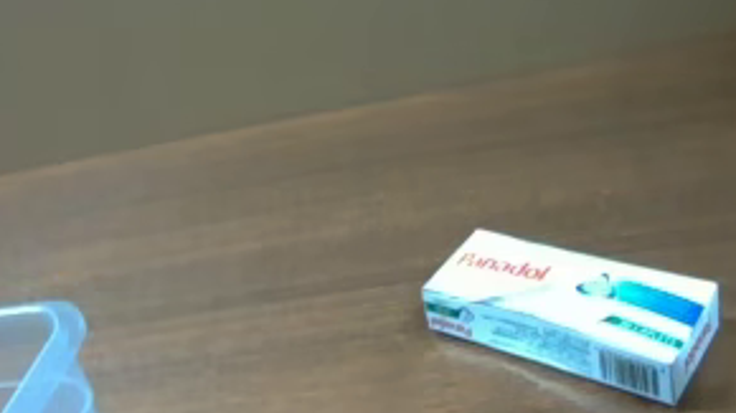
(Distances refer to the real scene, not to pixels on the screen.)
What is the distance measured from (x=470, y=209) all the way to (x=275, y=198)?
136mm

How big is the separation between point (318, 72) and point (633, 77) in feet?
0.76

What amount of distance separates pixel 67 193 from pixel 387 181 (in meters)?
0.26

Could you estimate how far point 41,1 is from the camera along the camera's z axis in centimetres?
60.4

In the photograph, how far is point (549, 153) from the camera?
1.665 feet

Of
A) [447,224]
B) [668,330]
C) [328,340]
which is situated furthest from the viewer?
[447,224]

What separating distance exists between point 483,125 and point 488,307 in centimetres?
22.3

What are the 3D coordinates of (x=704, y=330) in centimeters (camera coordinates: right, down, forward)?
(13.3, 4.9, 32.2)

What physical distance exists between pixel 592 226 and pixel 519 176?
7.3 centimetres

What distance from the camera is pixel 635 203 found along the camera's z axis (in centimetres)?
43.9

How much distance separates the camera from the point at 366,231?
481mm

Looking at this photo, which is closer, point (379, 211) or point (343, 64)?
point (379, 211)

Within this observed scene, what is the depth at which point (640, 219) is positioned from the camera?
42.6 cm

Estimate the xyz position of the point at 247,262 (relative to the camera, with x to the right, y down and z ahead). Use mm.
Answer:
(-69, 32, 486)

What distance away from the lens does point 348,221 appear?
0.49 m

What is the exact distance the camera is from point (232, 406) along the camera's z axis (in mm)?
384

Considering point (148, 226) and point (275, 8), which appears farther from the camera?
point (275, 8)

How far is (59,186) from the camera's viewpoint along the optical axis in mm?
640

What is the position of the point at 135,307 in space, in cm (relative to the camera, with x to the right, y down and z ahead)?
(-12.9, 5.6, 47.3)

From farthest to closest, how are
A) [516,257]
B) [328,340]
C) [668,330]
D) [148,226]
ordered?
[148,226] → [328,340] → [516,257] → [668,330]

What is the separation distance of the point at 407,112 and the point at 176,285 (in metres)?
0.22

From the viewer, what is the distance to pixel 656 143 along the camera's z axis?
1.595 feet

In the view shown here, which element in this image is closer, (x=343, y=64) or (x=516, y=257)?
(x=516, y=257)
